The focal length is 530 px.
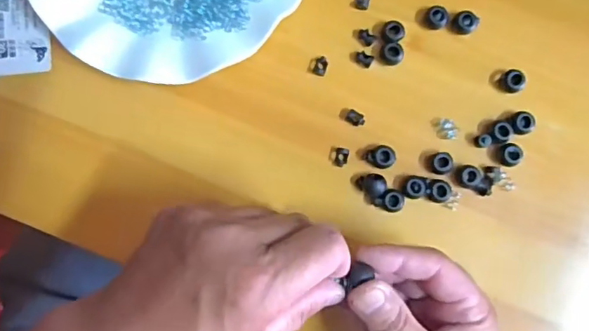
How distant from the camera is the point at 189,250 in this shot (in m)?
0.23

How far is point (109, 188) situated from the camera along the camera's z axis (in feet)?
1.20

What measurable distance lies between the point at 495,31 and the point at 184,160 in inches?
9.00

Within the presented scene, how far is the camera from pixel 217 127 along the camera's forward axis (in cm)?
35.9

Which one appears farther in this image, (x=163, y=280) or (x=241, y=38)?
(x=241, y=38)

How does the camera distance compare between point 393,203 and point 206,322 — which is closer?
point 206,322

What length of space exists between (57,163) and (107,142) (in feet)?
0.12

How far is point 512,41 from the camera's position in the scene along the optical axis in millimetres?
359

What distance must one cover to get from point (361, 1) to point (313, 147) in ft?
0.34

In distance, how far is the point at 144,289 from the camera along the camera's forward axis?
0.23m

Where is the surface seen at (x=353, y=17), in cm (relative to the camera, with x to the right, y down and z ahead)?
(4.0, -10.1, 36.3)

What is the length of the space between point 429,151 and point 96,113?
0.752 feet

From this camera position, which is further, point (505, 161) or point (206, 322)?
point (505, 161)

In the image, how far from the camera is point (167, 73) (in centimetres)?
34.4

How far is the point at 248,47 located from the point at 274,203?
105 millimetres

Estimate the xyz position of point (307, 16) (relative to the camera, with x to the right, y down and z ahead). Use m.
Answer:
(0.009, -0.102, 0.363)

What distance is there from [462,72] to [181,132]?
196 millimetres

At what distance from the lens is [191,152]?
0.36 meters

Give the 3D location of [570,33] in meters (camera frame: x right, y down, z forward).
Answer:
(0.184, -0.088, 0.356)

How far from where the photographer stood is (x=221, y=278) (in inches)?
8.63

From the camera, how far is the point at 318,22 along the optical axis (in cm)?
36.3
